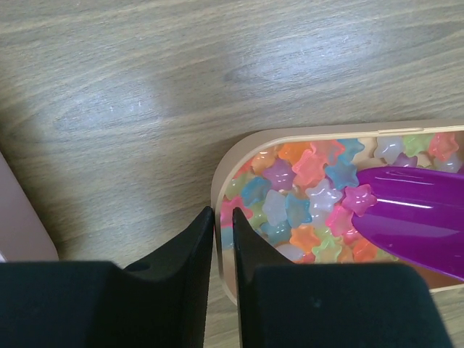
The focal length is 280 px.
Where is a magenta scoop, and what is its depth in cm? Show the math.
Position in the image: (415, 222)
Opposite edges: (406, 260), (417, 168)
Apparent span = sqrt((417 - 406)**2 + (260 - 168)**2) = 93 px
Real span ~ 5.4 cm
Distance from the camera = focal length * real span / apparent span = 280 * 5.4 / 93 = 16.3 cm
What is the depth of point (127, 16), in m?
0.14
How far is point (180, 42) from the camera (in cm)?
15.1
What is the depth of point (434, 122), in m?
0.17
